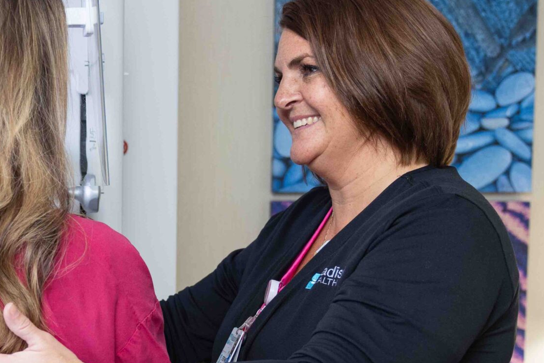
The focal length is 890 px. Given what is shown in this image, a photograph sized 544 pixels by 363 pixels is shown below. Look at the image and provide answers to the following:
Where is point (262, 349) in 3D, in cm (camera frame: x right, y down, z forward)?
(-1, 23, 124)

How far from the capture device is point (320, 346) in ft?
3.29

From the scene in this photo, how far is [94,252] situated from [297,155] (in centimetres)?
48

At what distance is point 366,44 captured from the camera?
127 centimetres

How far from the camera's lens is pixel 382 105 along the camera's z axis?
1.27 m

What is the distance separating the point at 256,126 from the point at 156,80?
0.63 meters

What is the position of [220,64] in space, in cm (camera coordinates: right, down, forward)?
(-14, -31, 234)

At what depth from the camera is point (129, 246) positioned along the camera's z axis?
1.00 metres

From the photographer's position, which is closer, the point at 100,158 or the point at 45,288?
the point at 45,288

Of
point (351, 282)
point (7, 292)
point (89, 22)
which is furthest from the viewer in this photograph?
point (89, 22)

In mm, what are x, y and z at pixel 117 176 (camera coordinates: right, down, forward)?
(-290, -9, 1650)

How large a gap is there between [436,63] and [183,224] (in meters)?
1.23

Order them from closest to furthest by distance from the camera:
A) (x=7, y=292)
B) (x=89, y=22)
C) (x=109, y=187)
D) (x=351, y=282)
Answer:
(x=7, y=292) → (x=351, y=282) → (x=89, y=22) → (x=109, y=187)

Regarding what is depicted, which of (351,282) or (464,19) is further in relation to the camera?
(464,19)

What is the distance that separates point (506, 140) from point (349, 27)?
122cm

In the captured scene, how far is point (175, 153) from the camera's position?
5.73ft

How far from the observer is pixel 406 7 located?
127 cm

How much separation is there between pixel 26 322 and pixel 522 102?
1.80m

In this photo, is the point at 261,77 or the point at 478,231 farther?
the point at 261,77

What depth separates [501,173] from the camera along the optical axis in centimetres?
240

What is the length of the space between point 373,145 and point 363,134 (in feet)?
0.09

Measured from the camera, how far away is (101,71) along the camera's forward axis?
1424 mm

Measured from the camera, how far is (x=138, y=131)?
68.5 inches
